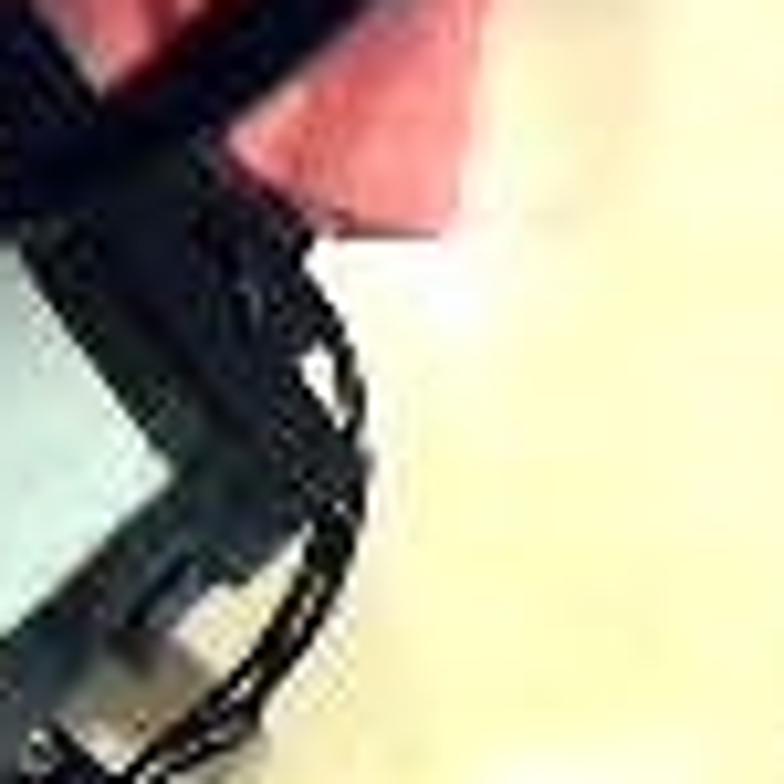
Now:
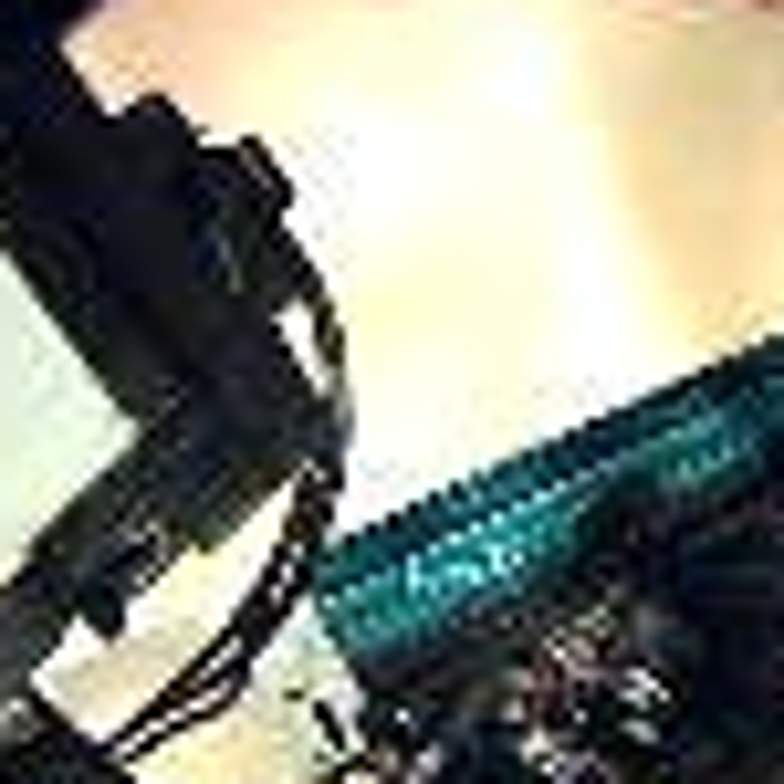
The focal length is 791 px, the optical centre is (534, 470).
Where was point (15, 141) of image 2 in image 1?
on the gripper
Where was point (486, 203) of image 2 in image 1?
[701, 557]
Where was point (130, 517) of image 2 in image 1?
on the gripper
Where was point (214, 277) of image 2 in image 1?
on the gripper
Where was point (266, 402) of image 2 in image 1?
on the gripper
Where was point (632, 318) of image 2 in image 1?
out of view
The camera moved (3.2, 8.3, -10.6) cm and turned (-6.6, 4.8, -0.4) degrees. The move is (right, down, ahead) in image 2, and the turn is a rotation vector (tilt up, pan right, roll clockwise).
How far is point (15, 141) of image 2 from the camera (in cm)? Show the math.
In image 1: it moves with the camera, so can't triangulate
Estimated depth ~ 7.1 cm
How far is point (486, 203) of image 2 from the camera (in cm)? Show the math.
In image 1: (701, 557)
Lens distortion: too large to triangulate
Estimated depth ~ 24.0 cm
